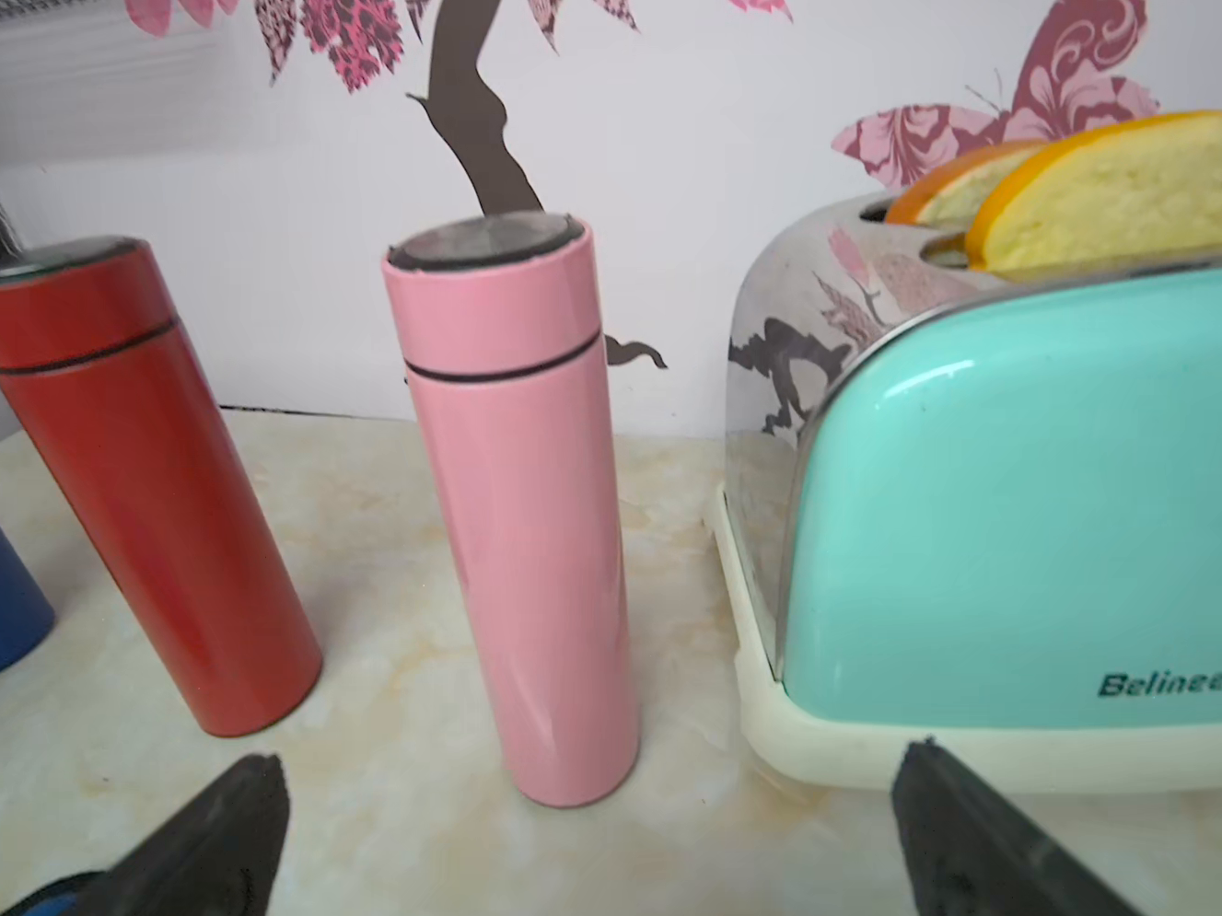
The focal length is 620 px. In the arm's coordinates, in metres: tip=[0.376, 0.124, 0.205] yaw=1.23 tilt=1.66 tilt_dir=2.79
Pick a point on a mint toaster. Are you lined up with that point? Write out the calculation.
Mint toaster: at (1110, 501)
Spot straight below the gripper: below the image
Offset right in the image: about 0.162 m
Offset up in the image: about 0.103 m
Image right, in the arm's axes = (cos(yaw), sin(yaw)) = (cos(1.23), sin(1.23)) = (0.334, 0.942)
Image up, in the arm's axes = (-sin(yaw), cos(yaw)) = (-0.942, 0.334)
Move = offset right * image right + offset up * image up = 0.162 * (0.334, 0.942) + 0.103 * (-0.942, 0.334) = (-0.043, 0.187) m
Goal = tip + move = (0.376, 0.124) + (-0.043, 0.187) = (0.333, 0.311) m
Length of the move = sqrt((-0.043)^2 + 0.187^2) = 0.192 m
Lined up (within 0.02 m)? 0.192 >= 0.02, so no
